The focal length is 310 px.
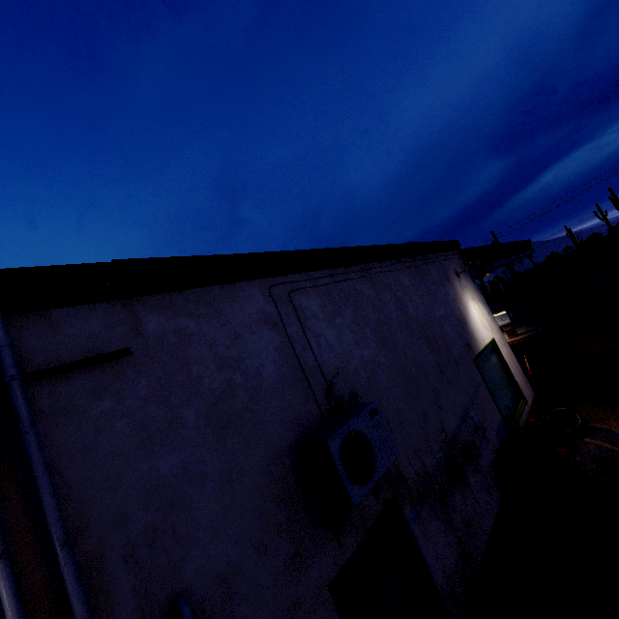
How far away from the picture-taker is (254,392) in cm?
265

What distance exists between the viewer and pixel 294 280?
3484 mm

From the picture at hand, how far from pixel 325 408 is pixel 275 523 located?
1.07 m

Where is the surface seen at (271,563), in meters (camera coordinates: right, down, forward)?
(-0.27, 1.81, 2.21)

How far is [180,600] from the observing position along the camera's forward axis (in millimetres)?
1751

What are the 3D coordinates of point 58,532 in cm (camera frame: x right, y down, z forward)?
(-123, 109, 151)

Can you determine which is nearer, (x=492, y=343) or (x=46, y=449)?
(x=46, y=449)

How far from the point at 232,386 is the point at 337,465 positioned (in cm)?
103

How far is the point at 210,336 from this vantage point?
2580 millimetres

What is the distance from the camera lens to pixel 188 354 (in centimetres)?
240

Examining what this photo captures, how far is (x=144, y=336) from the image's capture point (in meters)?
2.24

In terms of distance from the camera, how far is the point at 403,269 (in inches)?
217

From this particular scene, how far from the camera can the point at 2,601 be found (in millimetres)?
1340

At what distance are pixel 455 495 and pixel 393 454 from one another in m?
1.84

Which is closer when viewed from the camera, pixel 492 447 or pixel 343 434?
pixel 343 434

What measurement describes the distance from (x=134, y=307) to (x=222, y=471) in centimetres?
136

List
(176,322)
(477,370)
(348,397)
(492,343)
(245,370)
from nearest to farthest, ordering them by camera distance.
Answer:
1. (176,322)
2. (245,370)
3. (348,397)
4. (477,370)
5. (492,343)

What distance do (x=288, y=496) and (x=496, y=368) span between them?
19.7ft

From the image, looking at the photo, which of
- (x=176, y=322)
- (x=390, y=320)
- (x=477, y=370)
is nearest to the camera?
(x=176, y=322)

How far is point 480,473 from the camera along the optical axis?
452 cm

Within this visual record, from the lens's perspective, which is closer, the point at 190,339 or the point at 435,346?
the point at 190,339

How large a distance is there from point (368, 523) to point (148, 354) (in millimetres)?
2489

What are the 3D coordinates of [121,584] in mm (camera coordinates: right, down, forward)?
(-1018, 1489, 1675)
